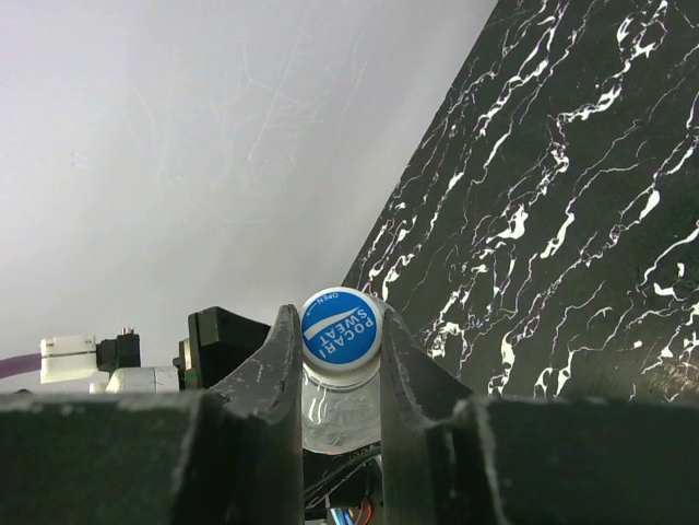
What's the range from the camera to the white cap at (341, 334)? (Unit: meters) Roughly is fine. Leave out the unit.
0.14
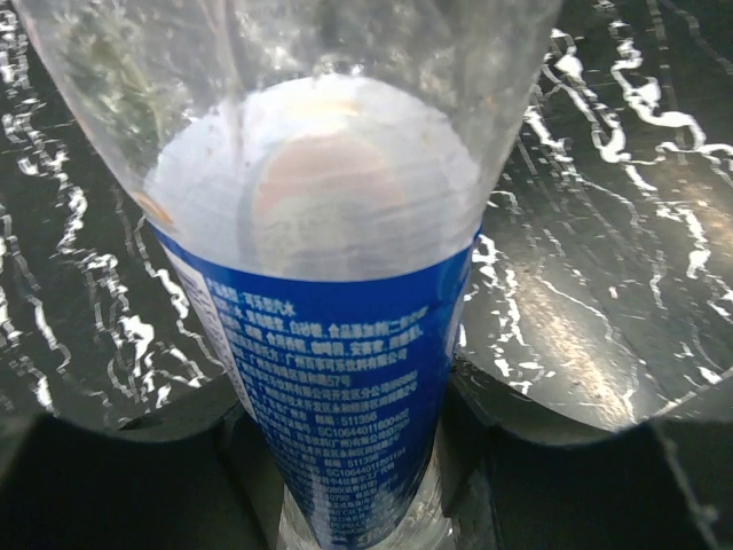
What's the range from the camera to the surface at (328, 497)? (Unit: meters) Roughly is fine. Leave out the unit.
0.09
